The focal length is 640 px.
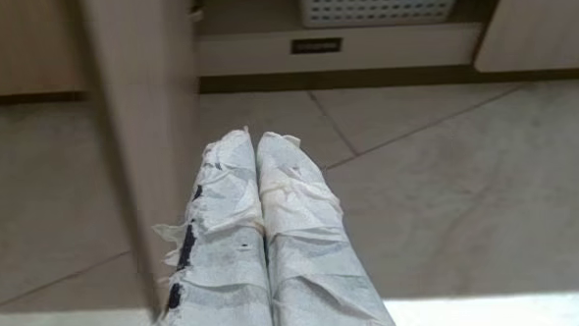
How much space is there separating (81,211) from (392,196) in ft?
1.39

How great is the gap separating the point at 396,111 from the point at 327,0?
0.638 feet

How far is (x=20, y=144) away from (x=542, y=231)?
731mm

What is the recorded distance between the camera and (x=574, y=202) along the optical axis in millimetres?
903

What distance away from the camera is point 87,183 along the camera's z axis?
87.1 cm

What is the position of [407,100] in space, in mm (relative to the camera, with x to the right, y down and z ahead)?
(173, -93, 1000)

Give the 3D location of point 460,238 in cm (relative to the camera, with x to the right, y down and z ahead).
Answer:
(21.8, 9.9, 86.1)

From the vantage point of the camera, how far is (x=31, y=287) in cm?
77.1

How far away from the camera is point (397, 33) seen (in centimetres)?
93.1

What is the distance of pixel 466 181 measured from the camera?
3.007 ft

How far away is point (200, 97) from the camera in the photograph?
977 millimetres

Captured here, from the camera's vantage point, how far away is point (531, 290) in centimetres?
81.9

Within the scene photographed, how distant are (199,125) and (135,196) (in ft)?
1.71

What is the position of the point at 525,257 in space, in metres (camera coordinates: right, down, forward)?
(0.294, 0.121, 0.848)

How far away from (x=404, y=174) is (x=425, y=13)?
0.24 meters

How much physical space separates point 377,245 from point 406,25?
316mm

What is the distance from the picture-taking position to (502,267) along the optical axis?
83.6 cm

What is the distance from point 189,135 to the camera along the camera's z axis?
81.7cm
